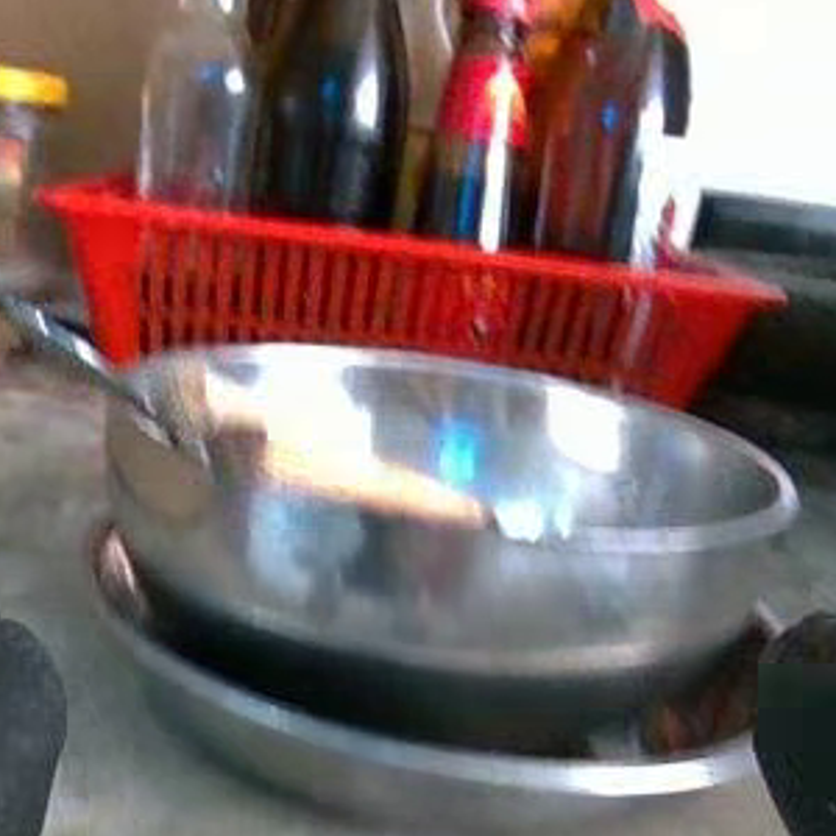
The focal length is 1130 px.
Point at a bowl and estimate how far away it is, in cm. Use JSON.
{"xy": [419, 628], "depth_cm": 20.3}
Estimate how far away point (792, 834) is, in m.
0.096
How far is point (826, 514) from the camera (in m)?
0.466
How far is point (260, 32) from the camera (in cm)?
48.3
